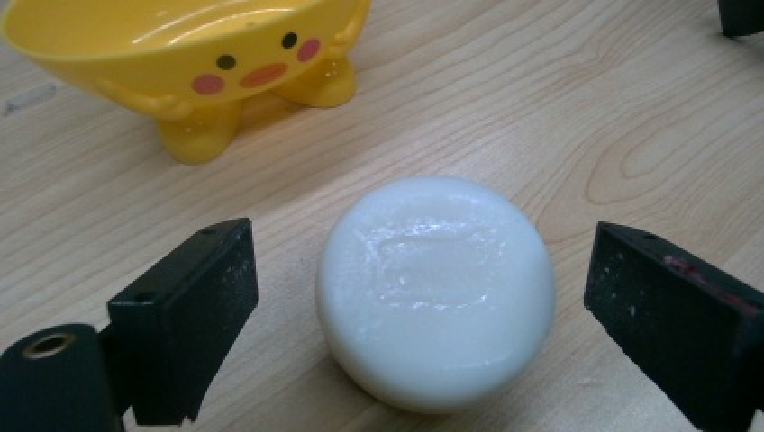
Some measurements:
The physical width of the round white soap-like puck comes out to 6.3 cm.
The yellow character-shaped bowl has a depth from the camera of 11.3 cm.
